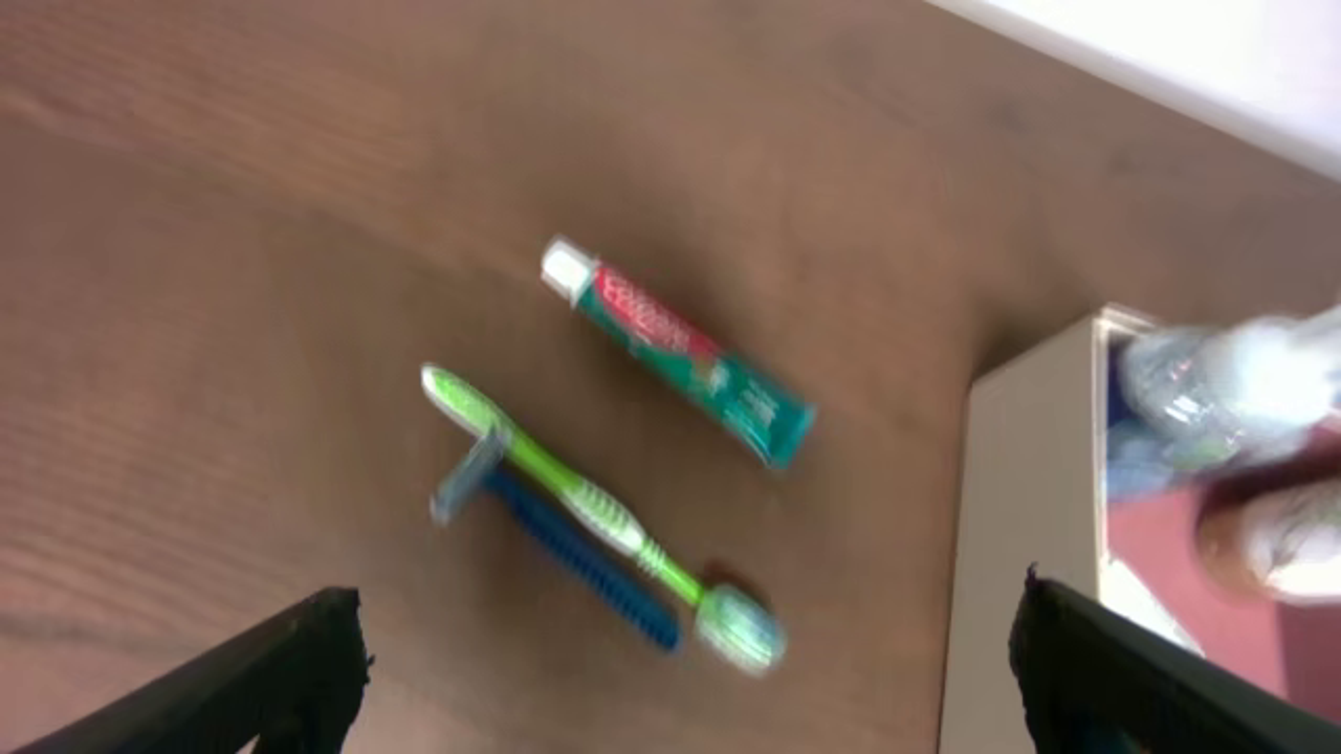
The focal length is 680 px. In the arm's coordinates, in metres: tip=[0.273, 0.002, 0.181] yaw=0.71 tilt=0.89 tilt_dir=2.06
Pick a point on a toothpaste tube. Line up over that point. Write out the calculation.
Toothpaste tube: pixel (761, 411)
Spot straight below the gripper: (544, 651)
Error right in the picture ≈ 0.090 m
Error up in the picture ≈ 0.105 m
Picture right, in the arm's axes = (cos(yaw), sin(yaw)) = (cos(0.71), sin(0.71)) = (0.758, 0.652)
Picture up, in the arm's axes = (-sin(yaw), cos(yaw)) = (-0.652, 0.758)
Move = error right * picture right + error up * picture up = 0.090 * (0.758, 0.652) + 0.105 * (-0.652, 0.758) = (0.000, 0.138) m
Target = tip + move = (0.273, 0.002) + (0.000, 0.138) = (0.273, 0.140) m
Distance to move = sqrt(0.000^2 + 0.138^2) = 0.138 m
Lined up before the move (within 0.02 m)? 0.138 >= 0.02, so no
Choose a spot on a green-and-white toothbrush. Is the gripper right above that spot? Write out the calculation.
Green-and-white toothbrush: pixel (738, 627)
Spot straight below the gripper: (544, 651)
Error right in the picture ≈ 0.074 m
Error up in the picture ≈ 0.009 m
Picture right, in the arm's axes = (cos(yaw), sin(yaw)) = (cos(0.71), sin(0.71)) = (0.758, 0.652)
Picture up, in the arm's axes = (-sin(yaw), cos(yaw)) = (-0.652, 0.758)
Move = error right * picture right + error up * picture up = 0.074 * (0.758, 0.652) + 0.009 * (-0.652, 0.758) = (0.050, 0.055) m
Target = tip + move = (0.273, 0.002) + (0.050, 0.055) = (0.323, 0.057) m
Distance to move = sqrt(0.050^2 + 0.055^2) = 0.074 m
Lined up (within 0.02 m)? 0.074 >= 0.02, so no
